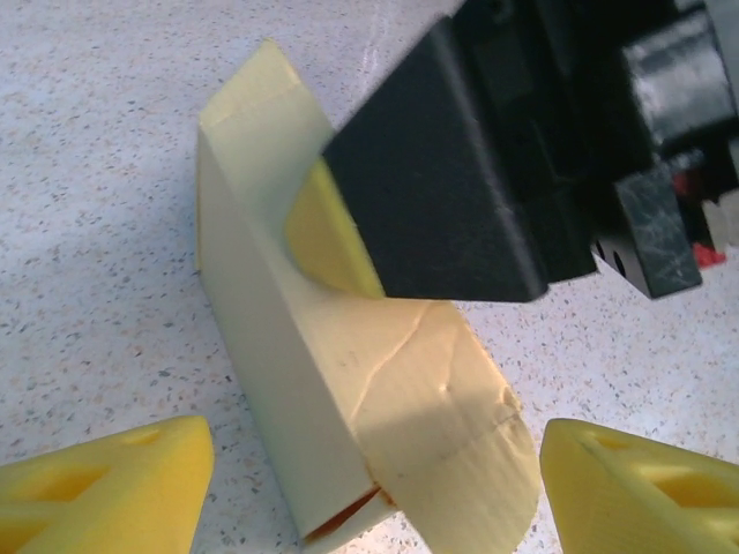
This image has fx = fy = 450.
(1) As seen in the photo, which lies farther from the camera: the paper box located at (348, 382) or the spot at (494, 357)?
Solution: The spot at (494, 357) is further away.
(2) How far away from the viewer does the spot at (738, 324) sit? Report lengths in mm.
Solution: The spot at (738, 324) sits about 350 millimetres away.
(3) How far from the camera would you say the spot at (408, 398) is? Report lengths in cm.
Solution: Approximately 11.2 centimetres.
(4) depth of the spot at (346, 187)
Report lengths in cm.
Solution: About 9.7 centimetres.
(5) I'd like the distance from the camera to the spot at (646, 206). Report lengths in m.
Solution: I'd estimate 0.077 metres.
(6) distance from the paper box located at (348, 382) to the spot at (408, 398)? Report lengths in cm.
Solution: Best guess: 1.6 centimetres.
